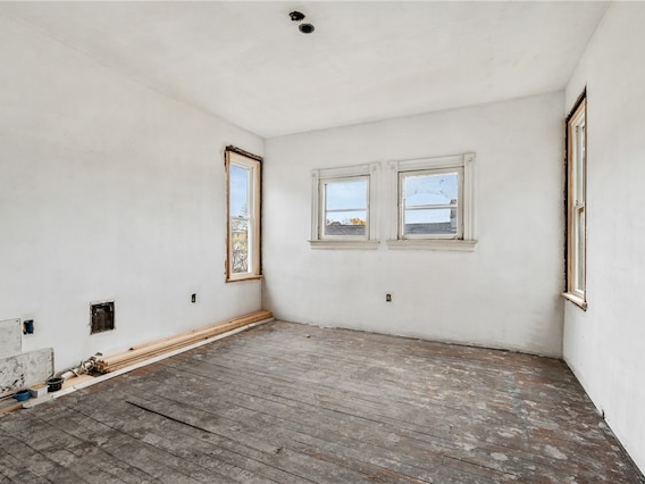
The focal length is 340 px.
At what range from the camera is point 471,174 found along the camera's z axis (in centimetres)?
429

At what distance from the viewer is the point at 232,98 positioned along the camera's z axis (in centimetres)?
408

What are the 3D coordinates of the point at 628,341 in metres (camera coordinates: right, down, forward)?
(1.82, 0.59, 2.09)

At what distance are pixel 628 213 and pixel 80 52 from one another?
14.5ft

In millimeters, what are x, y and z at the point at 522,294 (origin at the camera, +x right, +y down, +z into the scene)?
(2324, 614, 4043)

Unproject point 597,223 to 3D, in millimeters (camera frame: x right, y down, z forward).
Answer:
(2099, -143, 2674)

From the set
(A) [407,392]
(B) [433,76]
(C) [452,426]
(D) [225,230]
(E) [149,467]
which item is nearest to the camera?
(E) [149,467]

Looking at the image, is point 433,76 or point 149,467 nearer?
point 149,467

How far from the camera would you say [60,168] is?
295 centimetres

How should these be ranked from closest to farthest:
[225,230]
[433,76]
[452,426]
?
1. [452,426]
2. [433,76]
3. [225,230]

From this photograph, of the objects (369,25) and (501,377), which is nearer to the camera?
(369,25)

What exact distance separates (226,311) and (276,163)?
2470 millimetres

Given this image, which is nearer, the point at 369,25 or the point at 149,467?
the point at 149,467

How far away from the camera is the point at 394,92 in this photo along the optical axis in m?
3.94

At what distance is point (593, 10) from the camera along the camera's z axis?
2.55m

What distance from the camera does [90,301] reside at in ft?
10.4

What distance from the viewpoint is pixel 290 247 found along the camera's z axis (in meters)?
5.44

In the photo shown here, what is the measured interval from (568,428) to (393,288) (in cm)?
254

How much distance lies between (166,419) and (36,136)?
8.27ft

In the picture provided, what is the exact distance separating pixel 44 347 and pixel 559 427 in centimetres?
401

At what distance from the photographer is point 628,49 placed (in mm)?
2171

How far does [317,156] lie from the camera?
5.26m

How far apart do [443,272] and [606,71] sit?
2.55 metres
